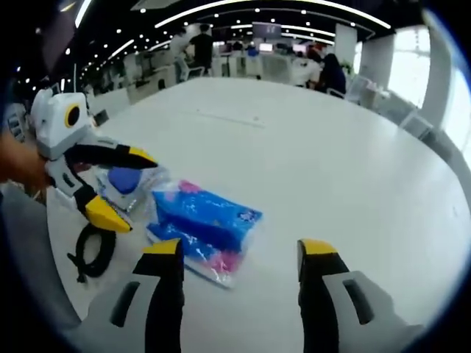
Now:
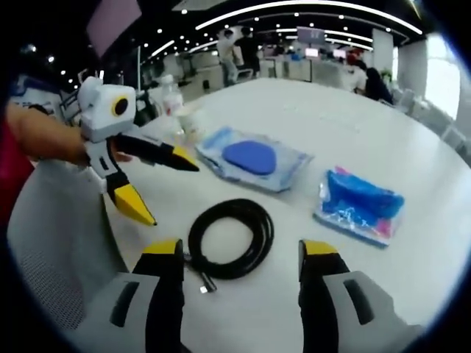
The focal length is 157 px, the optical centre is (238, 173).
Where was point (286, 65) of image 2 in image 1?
[243, 60]
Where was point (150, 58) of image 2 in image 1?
[110, 58]
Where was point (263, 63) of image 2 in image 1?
[215, 60]
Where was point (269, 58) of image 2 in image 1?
[224, 54]
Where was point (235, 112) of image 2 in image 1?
[143, 122]
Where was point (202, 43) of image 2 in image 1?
[162, 40]
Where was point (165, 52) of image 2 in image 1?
[125, 52]
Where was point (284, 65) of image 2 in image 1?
[240, 61]
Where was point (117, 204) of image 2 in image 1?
moved
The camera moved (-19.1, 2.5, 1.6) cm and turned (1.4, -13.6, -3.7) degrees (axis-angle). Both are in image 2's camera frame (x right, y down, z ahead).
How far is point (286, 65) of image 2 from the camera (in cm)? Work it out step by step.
Match in image 1: (243, 60)
Lens distortion: too large to triangulate
Estimated depth ≈ 327.2 cm
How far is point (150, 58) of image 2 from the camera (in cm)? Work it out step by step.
Match in image 1: (110, 58)
Lens distortion: too large to triangulate
Estimated depth ≈ 341.4 cm
